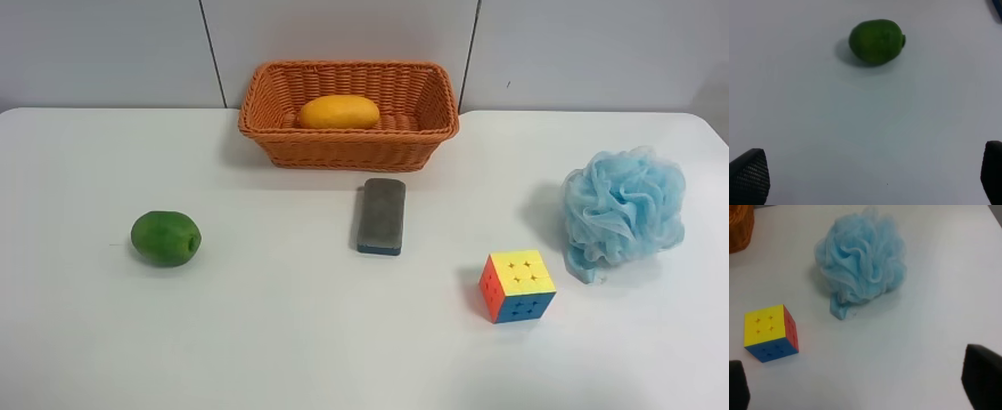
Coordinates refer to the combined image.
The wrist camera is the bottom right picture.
Input: Looking at the cube @ <769, 332>, how wide is it?
Output: Approximately 2.6 inches.
